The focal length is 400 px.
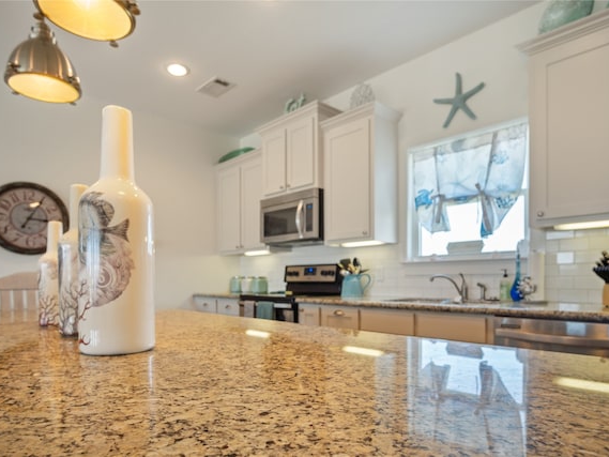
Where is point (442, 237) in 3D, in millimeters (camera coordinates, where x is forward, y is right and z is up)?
(2954, 1029, -63)

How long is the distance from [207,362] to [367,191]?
96.9 inches

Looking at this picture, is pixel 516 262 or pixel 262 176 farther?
pixel 262 176

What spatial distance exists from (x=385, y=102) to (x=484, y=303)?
70.9 inches

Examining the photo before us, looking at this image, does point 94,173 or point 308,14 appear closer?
point 308,14

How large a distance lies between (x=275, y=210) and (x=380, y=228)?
1081 mm

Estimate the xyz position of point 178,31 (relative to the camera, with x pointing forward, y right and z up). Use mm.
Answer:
(2741, -859, 1342)

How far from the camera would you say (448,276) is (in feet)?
9.12

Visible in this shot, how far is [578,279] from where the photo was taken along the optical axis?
2.22m

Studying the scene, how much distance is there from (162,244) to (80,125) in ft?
4.45

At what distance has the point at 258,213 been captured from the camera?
4042 mm

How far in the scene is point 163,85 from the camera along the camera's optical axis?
3526 mm

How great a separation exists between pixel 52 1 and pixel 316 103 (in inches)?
82.9

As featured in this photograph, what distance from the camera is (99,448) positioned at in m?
0.31

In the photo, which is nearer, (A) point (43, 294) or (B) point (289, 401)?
(B) point (289, 401)

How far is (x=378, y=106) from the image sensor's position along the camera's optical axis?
297cm

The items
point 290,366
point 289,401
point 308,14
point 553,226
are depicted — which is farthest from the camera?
point 308,14

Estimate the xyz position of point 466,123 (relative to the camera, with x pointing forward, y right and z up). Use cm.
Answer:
(279, 114, 74)

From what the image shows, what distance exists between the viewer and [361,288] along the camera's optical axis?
10.2 feet

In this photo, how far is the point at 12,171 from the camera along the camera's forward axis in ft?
11.1

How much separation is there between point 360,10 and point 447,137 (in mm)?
1059

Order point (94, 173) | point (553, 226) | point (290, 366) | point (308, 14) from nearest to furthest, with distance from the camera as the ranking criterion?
1. point (290, 366)
2. point (553, 226)
3. point (308, 14)
4. point (94, 173)

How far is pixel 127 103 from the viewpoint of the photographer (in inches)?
155
